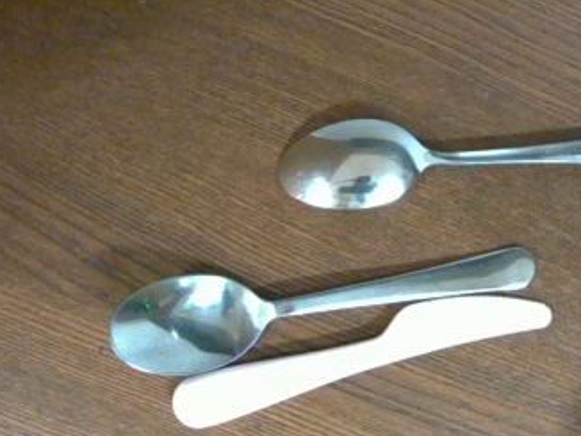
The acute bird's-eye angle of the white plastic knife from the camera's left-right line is 15°.
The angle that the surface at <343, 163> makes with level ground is 12°.
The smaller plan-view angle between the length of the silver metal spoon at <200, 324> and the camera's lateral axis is 6°.
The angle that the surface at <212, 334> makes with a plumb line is 65°.
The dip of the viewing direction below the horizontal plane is 77°.
